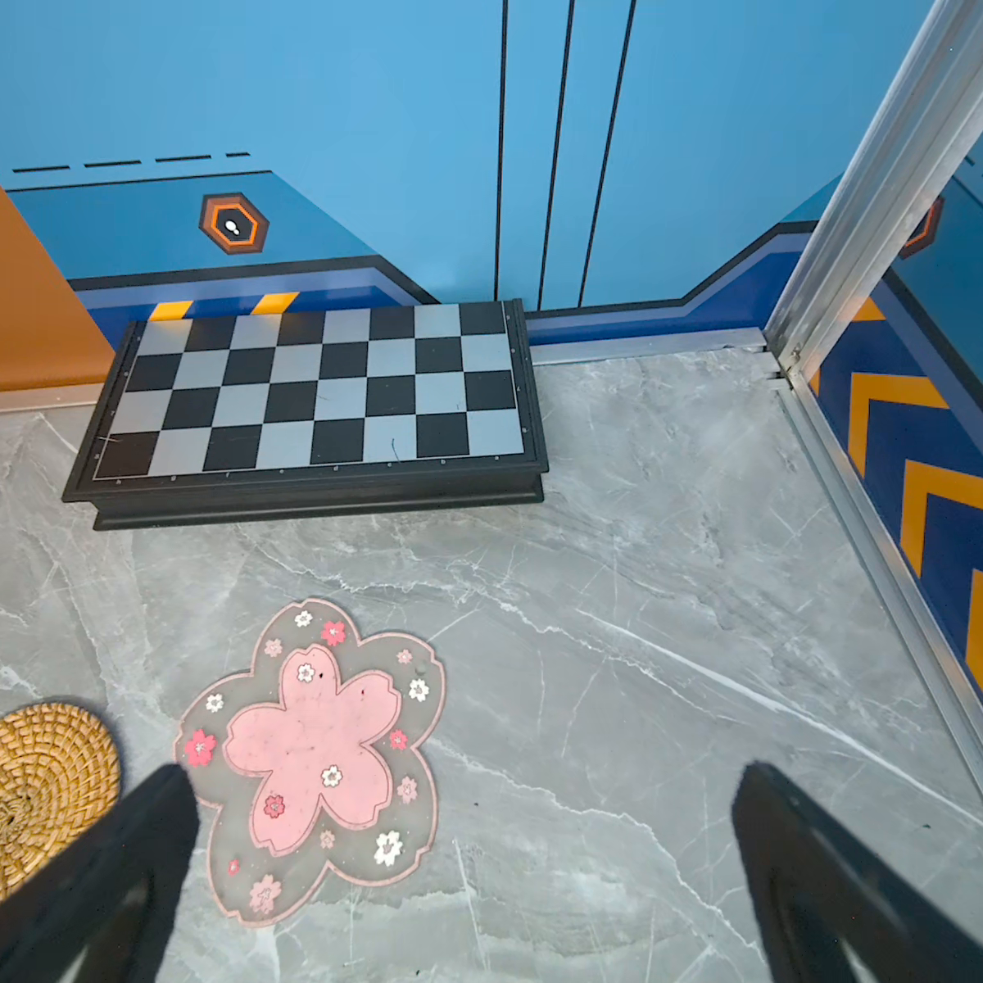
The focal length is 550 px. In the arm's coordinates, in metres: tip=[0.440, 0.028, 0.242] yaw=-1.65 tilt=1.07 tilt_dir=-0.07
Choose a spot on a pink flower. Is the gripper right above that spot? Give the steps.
Pink flower: pixel (200, 749)
Where the gripper would land: (472, 849)
Gap right in the picture ≈ -0.151 m
Gap up in the picture ≈ 0.047 m
Picture right, in the arm's axes = (cos(yaw), sin(yaw)) = (cos(-1.65), sin(-1.65)) = (-0.079, -0.997)
Picture up, in the arm's axes = (-sin(yaw), cos(yaw)) = (0.997, -0.079)
Move = gap right * picture right + gap up * picture up = -0.151 * (-0.079, -0.997) + 0.047 * (0.997, -0.079) = (0.059, 0.147) m
Goal = tip + move = (0.440, 0.028) + (0.059, 0.147) = (0.499, 0.175) m
Length of the move = sqrt(0.059^2 + 0.147^2) = 0.158 m
Lined up (within 0.02 m)? 0.158 >= 0.02, so no
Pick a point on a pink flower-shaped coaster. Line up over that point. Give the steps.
Pink flower-shaped coaster: pixel (298, 739)
Where the gripper would land: (472, 849)
Gap right in the picture ≈ -0.096 m
Gap up in the picture ≈ 0.051 m
Picture right, in the arm's axes = (cos(yaw), sin(yaw)) = (cos(-1.65), sin(-1.65)) = (-0.079, -0.997)
Picture up, in the arm's axes = (-sin(yaw), cos(yaw)) = (0.997, -0.079)
Move = gap right * picture right + gap up * picture up = -0.096 * (-0.079, -0.997) + 0.051 * (0.997, -0.079) = (0.058, 0.092) m
Goal = tip + move = (0.440, 0.028) + (0.058, 0.092) = (0.498, 0.120) m
Length of the move = sqrt(0.058^2 + 0.092^2) = 0.109 m
Already lined up (within 0.02 m)? 0.109 >= 0.02, so no
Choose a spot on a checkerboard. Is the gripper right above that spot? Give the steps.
Checkerboard: pixel (386, 383)
Where the gripper would land: (472, 849)
Gap right in the picture ≈ -0.055 m
Gap up in the picture ≈ 0.267 m
Picture right, in the arm's axes = (cos(yaw), sin(yaw)) = (cos(-1.65), sin(-1.65)) = (-0.079, -0.997)
Picture up, in the arm's axes = (-sin(yaw), cos(yaw)) = (0.997, -0.079)
Move = gap right * picture right + gap up * picture up = -0.055 * (-0.079, -0.997) + 0.267 * (0.997, -0.079) = (0.271, 0.034) m
Goal = tip + move = (0.440, 0.028) + (0.271, 0.034) = (0.711, 0.062) m
Length of the move = sqrt(0.271^2 + 0.034^2) = 0.273 m
Lined up (within 0.02 m)? 0.273 >= 0.02, so no
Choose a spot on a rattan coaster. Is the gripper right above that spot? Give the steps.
Rattan coaster: pixel (31, 780)
Where the gripper would land: (472, 849)
Gap right in the picture ≈ -0.238 m
Gap up in the picture ≈ 0.033 m
Picture right, in the arm's axes = (cos(yaw), sin(yaw)) = (cos(-1.65), sin(-1.65)) = (-0.079, -0.997)
Picture up, in the arm's axes = (-sin(yaw), cos(yaw)) = (0.997, -0.079)
Move = gap right * picture right + gap up * picture up = -0.238 * (-0.079, -0.997) + 0.033 * (0.997, -0.079) = (0.052, 0.235) m
Goal = tip + move = (0.440, 0.028) + (0.052, 0.235) = (0.492, 0.263) m
Length of the move = sqrt(0.052^2 + 0.235^2) = 0.241 m
Lined up (within 0.02 m)? 0.241 >= 0.02, so no
